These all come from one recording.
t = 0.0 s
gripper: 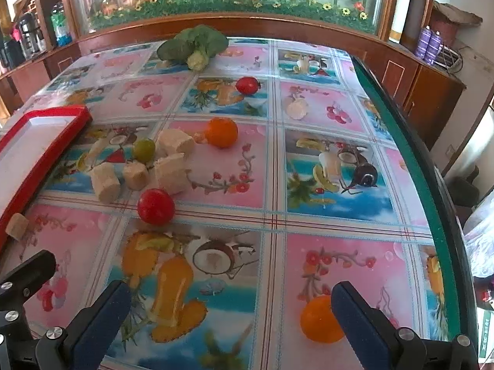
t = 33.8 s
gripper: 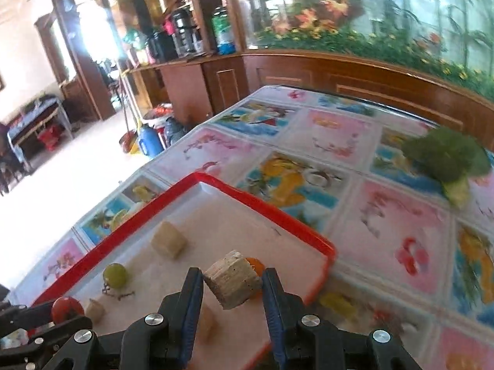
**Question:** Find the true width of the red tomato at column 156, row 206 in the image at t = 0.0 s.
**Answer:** around 0.033 metres

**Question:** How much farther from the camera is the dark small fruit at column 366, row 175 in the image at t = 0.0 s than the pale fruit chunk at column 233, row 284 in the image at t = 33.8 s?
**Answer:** 0.104 metres

